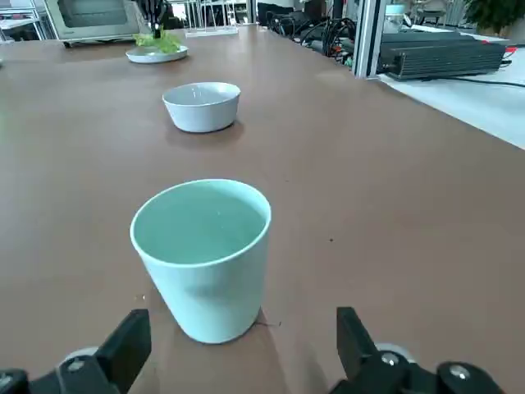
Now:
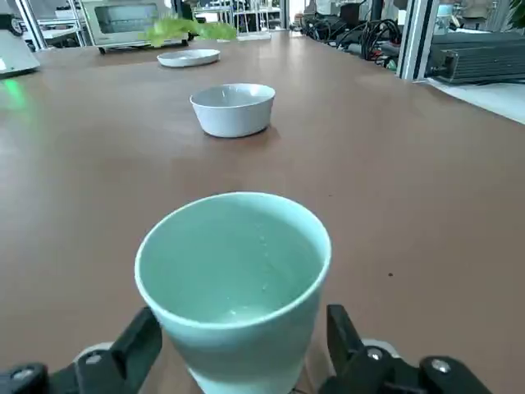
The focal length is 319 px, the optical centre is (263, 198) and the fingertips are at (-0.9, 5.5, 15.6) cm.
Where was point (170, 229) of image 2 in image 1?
[154, 209]
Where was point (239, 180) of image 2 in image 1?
[209, 170]
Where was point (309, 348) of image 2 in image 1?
[263, 294]
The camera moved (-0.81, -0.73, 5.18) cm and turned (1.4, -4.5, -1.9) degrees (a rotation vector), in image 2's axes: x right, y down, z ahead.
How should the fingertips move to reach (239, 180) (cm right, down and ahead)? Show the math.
In image 1: (209, 170)
Lens distortion: small
With the camera's turn undone = (209, 170) rotated by (-1.4, 4.5, 1.9) degrees = (235, 177)
Disparity in x = 235 - 239 = -4 px, too small to triangulate
Estimated depth ~ 33.3 cm
Right of the camera = (x - centre x) * depth / focal length = (239 - 263) * 33.3 / 319 = -2.5 cm
Down from the camera = (y - centre y) * depth / focal length = (180 - 198) * 33.3 / 319 = -1.9 cm
From the fingertips = (right, down, depth) - fingertips = (-2.5, -1.9, 33.3) - (-0.9, 5.5, 15.6) = (-1.6, -7.4, 17.7) cm
Is that point where the fingertips would close? no
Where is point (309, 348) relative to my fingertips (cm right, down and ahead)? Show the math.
In image 1: (263, 294)
Lens distortion: small
With the camera's turn undone = (263, 294) rotated by (-1.4, 4.5, 1.9) degrees = (285, 303)
Disparity in y = 303 - 348 = -45 px
Pixels from centre = 303 - 198 = 105 px
Depth = (focal length * move down - pixels from centre * move ahead) / disparity = (319 * (-0.73) - 105 * 5.18) / (-45) = (-232.87 - 543.9) / (-45) = -776.77 / (-45) = 17.3 cm
Right of the camera = (x - centre x) * depth / focal length = (309 - 263) * 17.3 / 319 = 2.5 cm
Down from the camera = (y - centre y) * depth / focal length = (348 - 198) * 17.3 / 319 = 8.1 cm
From the fingertips = (right, down, depth) - fingertips = (2.5, 8.1, 17.3) - (-0.9, 5.5, 15.6) = (3.4, 2.6, 1.7) cm
Is that point where the fingertips would close? no
